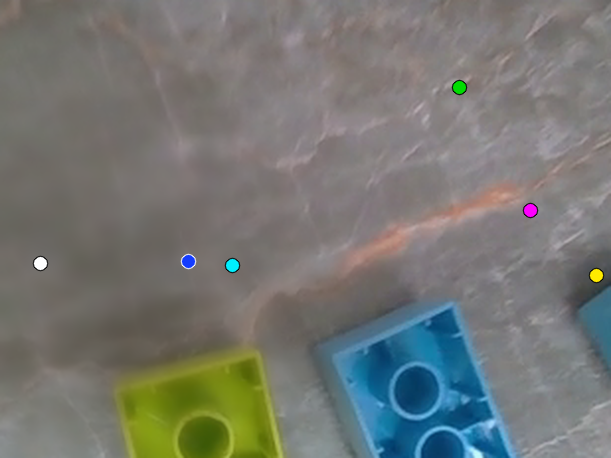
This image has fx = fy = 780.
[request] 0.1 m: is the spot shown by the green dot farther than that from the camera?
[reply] yes
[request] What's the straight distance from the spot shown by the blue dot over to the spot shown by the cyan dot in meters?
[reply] It's about 0.011 m.
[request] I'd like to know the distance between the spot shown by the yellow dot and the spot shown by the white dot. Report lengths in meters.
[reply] Somewhere around 0.145 m.
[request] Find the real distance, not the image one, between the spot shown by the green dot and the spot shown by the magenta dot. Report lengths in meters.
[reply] That's roughly 0.038 m.
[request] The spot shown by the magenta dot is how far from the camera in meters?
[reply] Looks like 0.209 m.
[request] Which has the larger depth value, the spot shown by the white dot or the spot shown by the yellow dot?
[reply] The spot shown by the yellow dot, by depth.
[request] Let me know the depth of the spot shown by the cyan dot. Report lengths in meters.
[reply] Approximately 0.191 m.
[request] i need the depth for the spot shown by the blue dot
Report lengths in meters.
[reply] Around 0.189 m.
